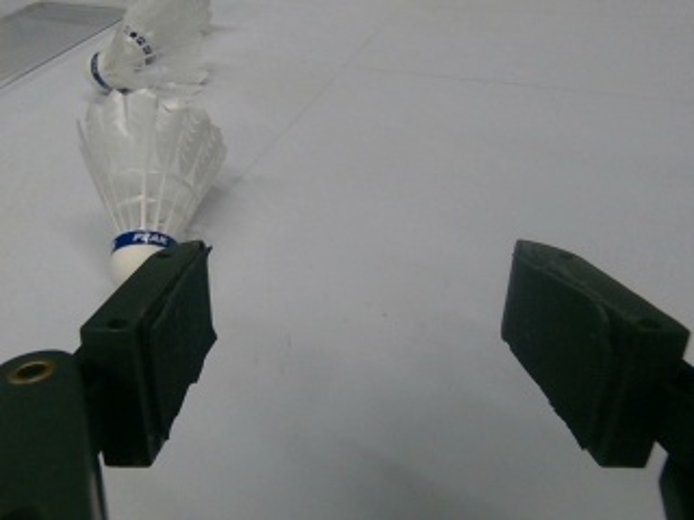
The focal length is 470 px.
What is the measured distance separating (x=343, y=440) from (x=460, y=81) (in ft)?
0.726

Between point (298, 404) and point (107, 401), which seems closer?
point (107, 401)

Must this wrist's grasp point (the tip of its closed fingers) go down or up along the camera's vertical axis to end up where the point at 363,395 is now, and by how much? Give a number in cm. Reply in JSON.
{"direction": "down", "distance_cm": 3.6}

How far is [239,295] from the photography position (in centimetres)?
18.1

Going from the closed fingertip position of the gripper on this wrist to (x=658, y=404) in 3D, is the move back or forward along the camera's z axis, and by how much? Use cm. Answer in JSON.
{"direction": "back", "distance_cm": 4.2}

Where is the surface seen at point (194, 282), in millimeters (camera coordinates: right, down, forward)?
(-28, 4, 86)

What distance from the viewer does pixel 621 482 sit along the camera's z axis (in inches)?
5.00

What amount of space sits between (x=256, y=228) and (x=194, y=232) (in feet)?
0.096

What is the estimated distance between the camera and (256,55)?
33.1cm

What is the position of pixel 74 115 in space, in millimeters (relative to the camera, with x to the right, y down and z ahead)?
(-178, -94, 297)

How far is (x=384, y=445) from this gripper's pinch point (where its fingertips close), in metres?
0.055

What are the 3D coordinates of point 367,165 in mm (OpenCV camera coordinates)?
(10, -46, 230)

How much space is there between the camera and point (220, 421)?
0.147 metres

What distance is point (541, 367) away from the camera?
0.088 m

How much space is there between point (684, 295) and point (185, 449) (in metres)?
0.172

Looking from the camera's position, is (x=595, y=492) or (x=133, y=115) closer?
(x=595, y=492)

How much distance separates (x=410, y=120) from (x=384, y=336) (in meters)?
0.138

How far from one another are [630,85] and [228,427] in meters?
0.264

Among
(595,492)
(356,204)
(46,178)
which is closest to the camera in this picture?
(595,492)

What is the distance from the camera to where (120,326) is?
0.067 meters

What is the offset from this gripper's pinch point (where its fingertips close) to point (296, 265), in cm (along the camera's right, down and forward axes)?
(-2.3, -0.4, 7.7)

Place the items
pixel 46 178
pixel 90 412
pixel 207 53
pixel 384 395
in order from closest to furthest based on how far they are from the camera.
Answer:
pixel 90 412 → pixel 384 395 → pixel 46 178 → pixel 207 53

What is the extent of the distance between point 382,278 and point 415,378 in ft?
0.141

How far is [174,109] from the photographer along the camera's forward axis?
188 mm

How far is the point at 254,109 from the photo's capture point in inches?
10.99

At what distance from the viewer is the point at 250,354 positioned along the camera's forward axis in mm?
163

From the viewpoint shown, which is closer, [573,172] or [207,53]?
[573,172]
